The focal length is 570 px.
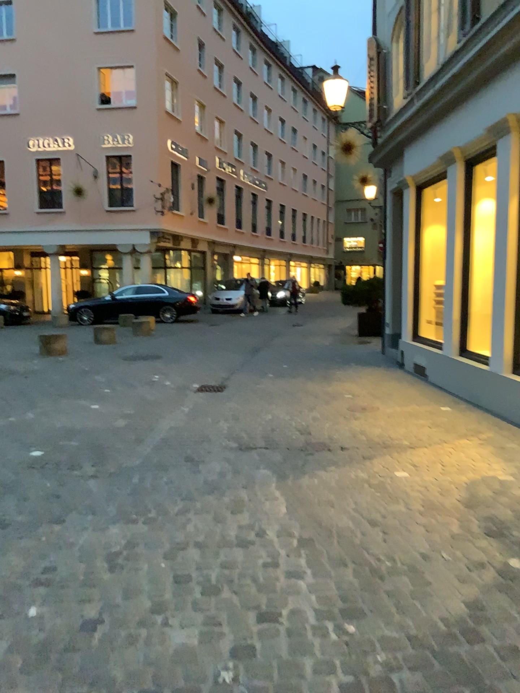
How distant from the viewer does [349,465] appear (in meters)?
4.00

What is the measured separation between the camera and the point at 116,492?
11.9 ft

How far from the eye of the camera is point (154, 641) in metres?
2.07

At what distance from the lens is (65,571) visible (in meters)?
2.61

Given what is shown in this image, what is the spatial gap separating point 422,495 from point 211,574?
4.80 feet

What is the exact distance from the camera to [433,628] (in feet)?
6.90

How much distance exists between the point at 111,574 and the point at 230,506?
909 mm

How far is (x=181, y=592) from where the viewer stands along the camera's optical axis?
2.39 m

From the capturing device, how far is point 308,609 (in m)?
2.25

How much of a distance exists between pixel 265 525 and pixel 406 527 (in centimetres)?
73

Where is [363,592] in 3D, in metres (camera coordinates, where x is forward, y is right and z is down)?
(2.35, 0.43, 1.04)

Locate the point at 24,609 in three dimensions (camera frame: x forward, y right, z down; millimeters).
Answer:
(2291, -935, 1078)

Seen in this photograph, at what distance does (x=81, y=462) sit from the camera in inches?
167

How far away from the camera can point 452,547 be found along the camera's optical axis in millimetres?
2740

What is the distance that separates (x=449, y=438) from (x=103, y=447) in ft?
9.16

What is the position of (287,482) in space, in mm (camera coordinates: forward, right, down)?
(3705, 182, 923)
